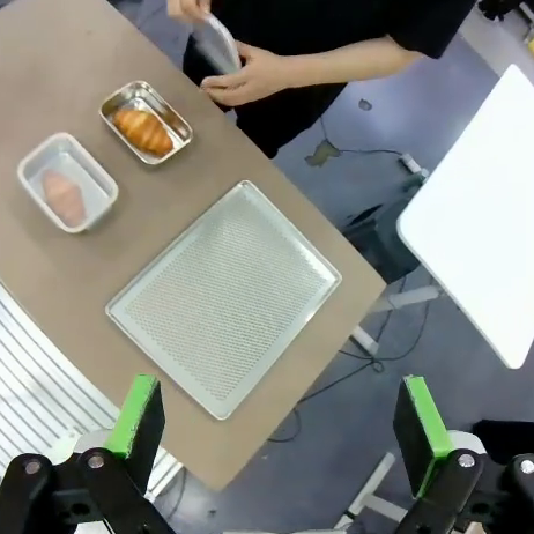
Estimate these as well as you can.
Query: In terms of real-world dimensions, which object is larger, the perforated tray at (x=215, y=310) or the golden croissant-shaped bread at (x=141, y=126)?
A) the golden croissant-shaped bread
B) the perforated tray
Result: B)
Query: Work out the camera-relative left/right, up/down and forward/back move that takes the golden croissant-shaped bread at (x=141, y=126) to the spot where the perforated tray at (x=215, y=310) is.
A) left: 154 mm / down: 369 mm / forward: 27 mm
B) right: 154 mm / up: 369 mm / forward: 27 mm
C) right: 154 mm / down: 369 mm / forward: 27 mm
D) left: 154 mm / up: 369 mm / forward: 27 mm
Result: C)
